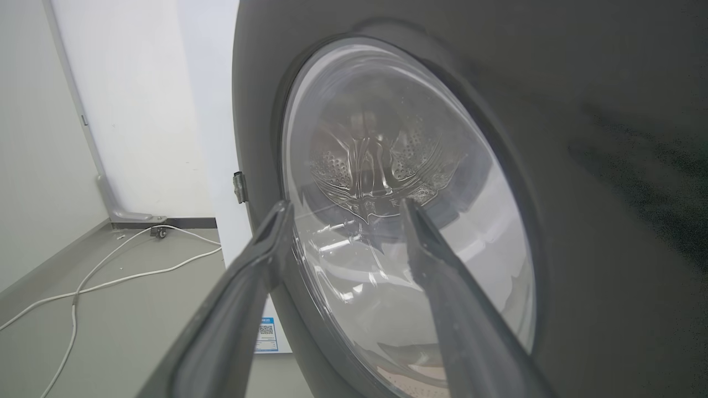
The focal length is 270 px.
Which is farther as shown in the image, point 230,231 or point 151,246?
point 151,246

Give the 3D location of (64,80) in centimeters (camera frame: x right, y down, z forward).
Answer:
(-93.9, -36.3, 83.0)

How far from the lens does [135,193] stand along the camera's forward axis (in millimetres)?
1061

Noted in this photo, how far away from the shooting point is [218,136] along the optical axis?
1.281 ft

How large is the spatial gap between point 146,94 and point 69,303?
0.690m

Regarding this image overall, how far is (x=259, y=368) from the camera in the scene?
0.602 meters

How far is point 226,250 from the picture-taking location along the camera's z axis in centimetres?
47.9

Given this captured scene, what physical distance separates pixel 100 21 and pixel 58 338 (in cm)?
91.9

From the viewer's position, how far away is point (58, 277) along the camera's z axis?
32.98 inches

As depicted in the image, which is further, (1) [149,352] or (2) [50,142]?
(2) [50,142]

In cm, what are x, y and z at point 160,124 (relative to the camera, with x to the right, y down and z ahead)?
(-68.3, -24.0, 94.9)

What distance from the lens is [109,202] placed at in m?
1.036

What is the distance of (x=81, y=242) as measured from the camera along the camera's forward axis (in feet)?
3.056

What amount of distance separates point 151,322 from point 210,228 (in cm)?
46.9

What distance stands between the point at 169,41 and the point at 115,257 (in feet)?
2.542

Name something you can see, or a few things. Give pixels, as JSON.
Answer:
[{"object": "door", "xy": [553, 110]}]

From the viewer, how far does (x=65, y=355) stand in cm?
60.9

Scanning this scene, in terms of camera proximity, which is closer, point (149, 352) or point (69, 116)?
point (149, 352)
